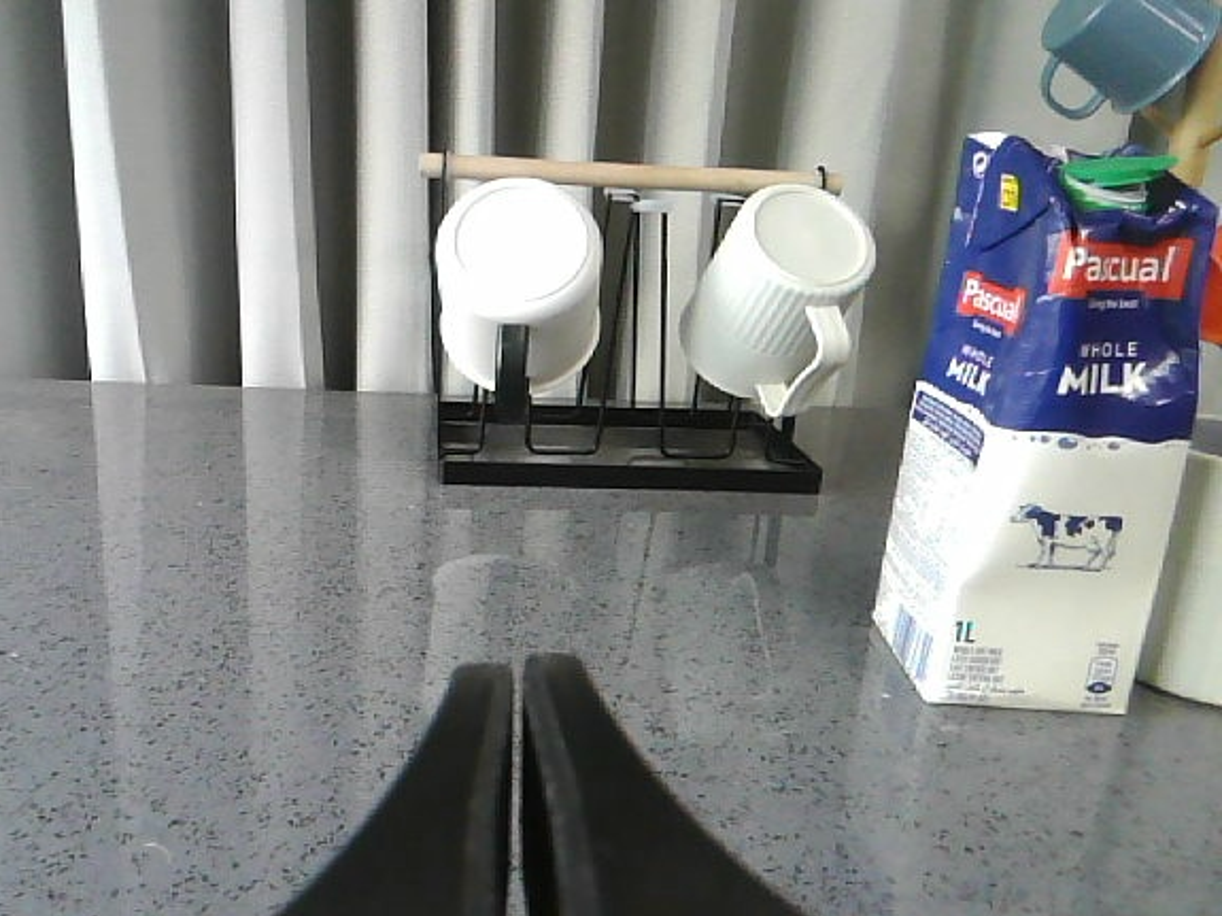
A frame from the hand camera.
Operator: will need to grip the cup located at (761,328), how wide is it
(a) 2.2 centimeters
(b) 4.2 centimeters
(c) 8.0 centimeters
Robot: c
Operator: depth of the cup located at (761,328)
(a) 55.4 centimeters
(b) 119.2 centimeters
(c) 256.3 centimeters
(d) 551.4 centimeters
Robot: a
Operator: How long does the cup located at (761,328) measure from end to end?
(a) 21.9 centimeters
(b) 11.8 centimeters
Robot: b
